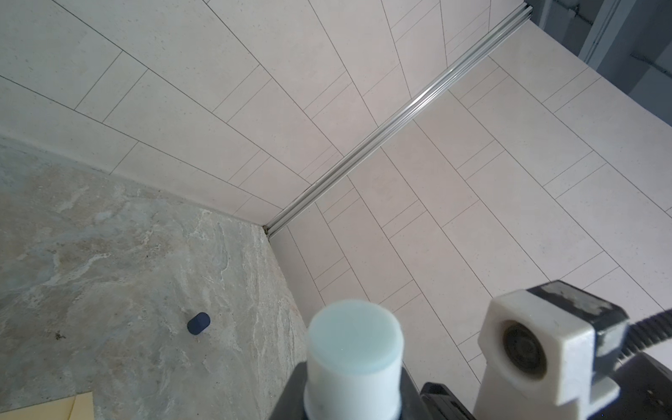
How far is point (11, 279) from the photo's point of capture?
326mm

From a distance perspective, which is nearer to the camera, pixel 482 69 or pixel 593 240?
pixel 593 240

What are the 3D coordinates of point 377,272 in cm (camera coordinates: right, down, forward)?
(11.5, 16.5, 78.3)

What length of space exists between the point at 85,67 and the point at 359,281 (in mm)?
687

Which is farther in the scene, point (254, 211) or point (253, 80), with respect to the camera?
point (254, 211)

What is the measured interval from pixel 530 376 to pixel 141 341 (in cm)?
46.2

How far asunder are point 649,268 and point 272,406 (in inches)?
30.91

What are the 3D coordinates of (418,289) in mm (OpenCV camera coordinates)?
(216, 195, 727)

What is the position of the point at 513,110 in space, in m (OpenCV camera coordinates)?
(0.463, -0.242, 0.728)

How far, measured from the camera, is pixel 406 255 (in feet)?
2.490

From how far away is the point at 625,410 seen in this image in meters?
0.143

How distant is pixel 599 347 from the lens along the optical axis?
0.103 meters

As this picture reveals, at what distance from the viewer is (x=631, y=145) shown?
0.609 metres

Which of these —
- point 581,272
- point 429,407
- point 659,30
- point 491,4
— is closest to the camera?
point 429,407

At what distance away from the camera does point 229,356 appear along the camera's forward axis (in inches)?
19.78

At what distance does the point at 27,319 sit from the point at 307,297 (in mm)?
608

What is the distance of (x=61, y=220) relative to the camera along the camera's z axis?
413mm

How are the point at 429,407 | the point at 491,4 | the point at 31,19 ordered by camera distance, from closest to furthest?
1. the point at 429,407
2. the point at 31,19
3. the point at 491,4

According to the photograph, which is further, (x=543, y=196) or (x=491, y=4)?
(x=491, y=4)

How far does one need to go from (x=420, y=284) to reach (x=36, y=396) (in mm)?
680

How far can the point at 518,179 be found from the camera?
2.255ft

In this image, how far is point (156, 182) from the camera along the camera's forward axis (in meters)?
0.623

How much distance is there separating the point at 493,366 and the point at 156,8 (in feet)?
1.824
